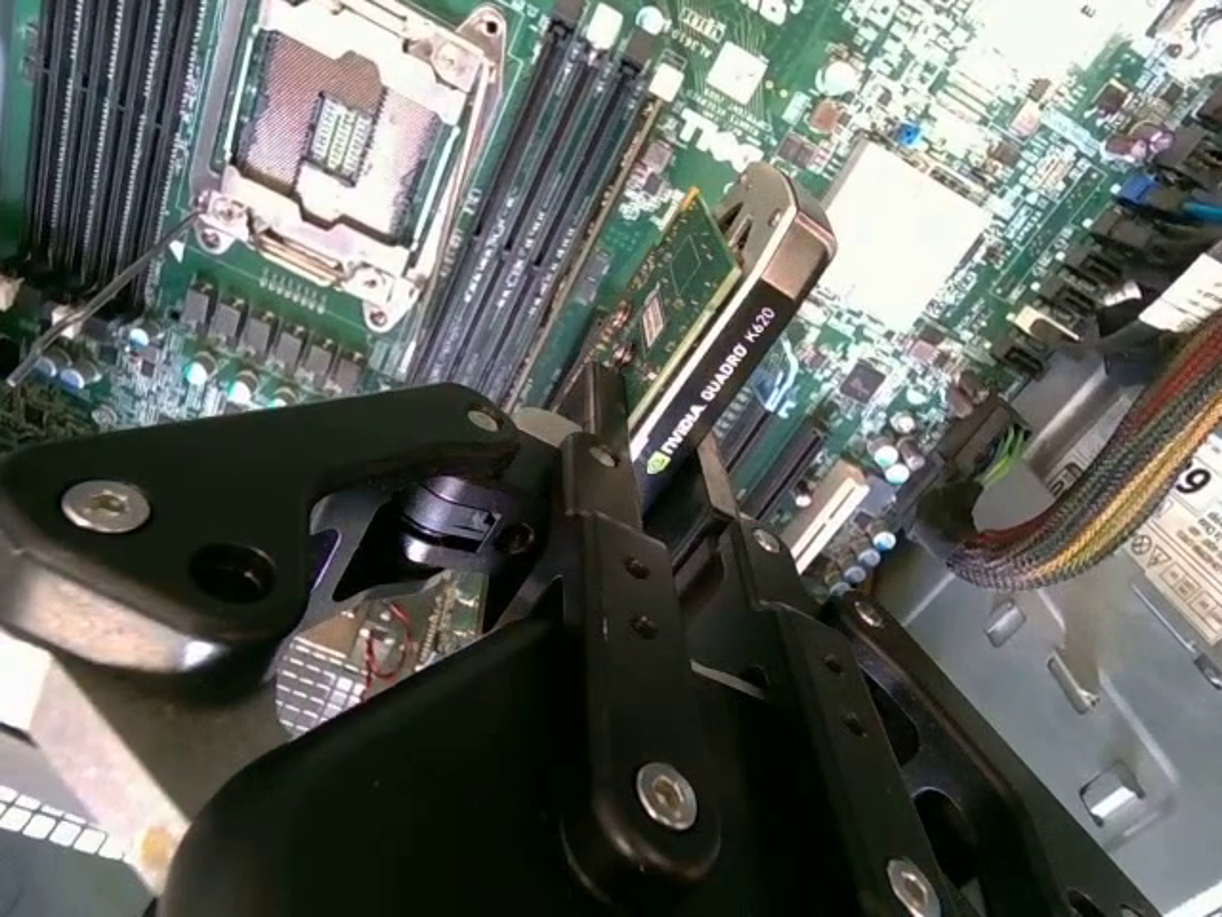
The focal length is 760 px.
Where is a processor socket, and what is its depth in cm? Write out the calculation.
Location: (354, 134)
Edge pixels: (230, 96), (466, 180)
Span in pixels = sqrt((466 - 230)**2 + (180 - 96)**2) = 251 px
Real span ~ 6.9 cm
Depth = focal length * real span / span in pixels = 760 * 6.9 / 251 = 20.9 cm
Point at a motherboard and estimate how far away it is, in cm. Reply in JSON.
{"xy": [440, 190], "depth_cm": 22.5}
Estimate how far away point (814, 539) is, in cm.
27.0
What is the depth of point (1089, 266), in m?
0.228
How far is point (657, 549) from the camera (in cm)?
9.8
